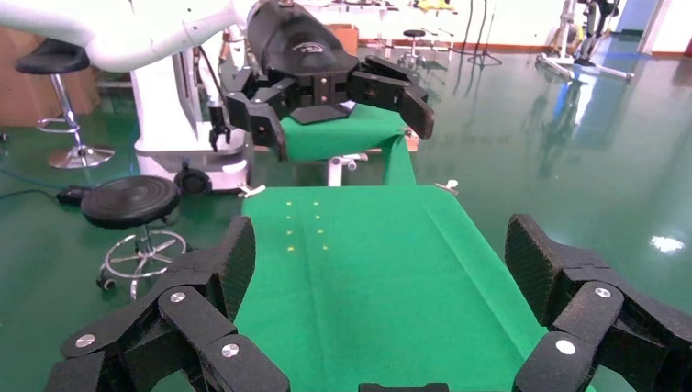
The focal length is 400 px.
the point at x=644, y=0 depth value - 502.1 cm
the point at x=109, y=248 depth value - 165.8 cm
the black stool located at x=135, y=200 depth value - 126.9 cm
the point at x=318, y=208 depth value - 98.6 cm
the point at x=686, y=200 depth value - 221.9 cm
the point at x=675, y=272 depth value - 171.6 cm
